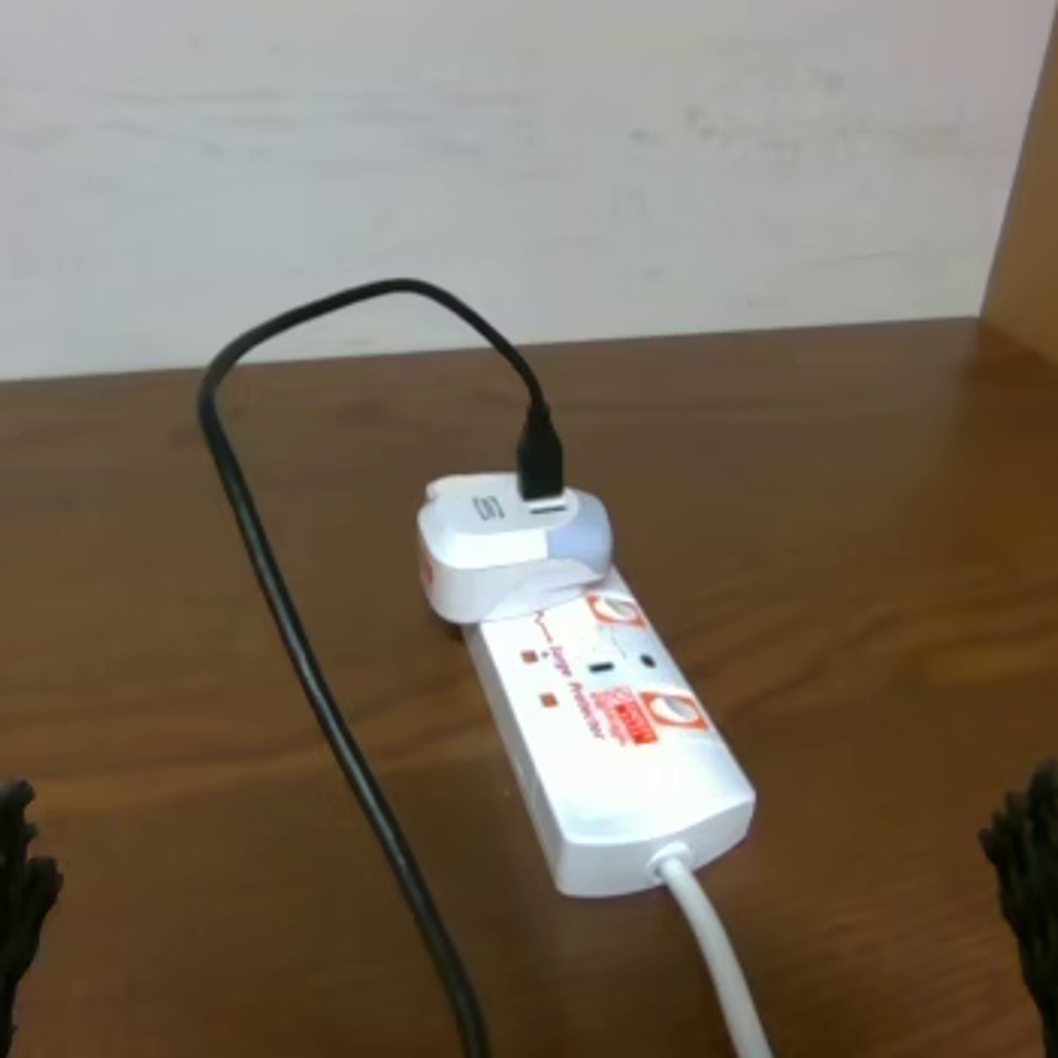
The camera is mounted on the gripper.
Q1. Estimate the white adapter at [509, 548]'s real width, not how big it looks in the image. Report lengths in cm. Round it.
A1. 7cm

